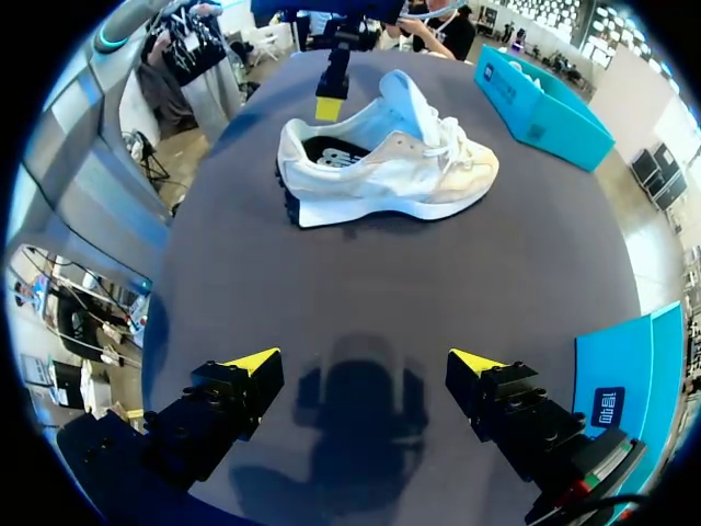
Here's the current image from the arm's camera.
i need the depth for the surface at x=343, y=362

The estimated depth of the surface at x=343, y=362 from the camera is 222mm.

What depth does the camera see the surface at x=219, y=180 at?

The camera is separated from the surface at x=219, y=180 by 314mm.

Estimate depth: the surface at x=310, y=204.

The scene depth at the surface at x=310, y=204 is 248mm.

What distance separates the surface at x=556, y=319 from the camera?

From the lens, the surface at x=556, y=319 is about 232mm away.

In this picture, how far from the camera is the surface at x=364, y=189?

The surface at x=364, y=189 appears at a camera distance of 229mm.

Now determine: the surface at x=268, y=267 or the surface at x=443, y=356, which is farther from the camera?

Ranking the surface at x=268, y=267 and the surface at x=443, y=356 by depth, the farther comes out as the surface at x=268, y=267.

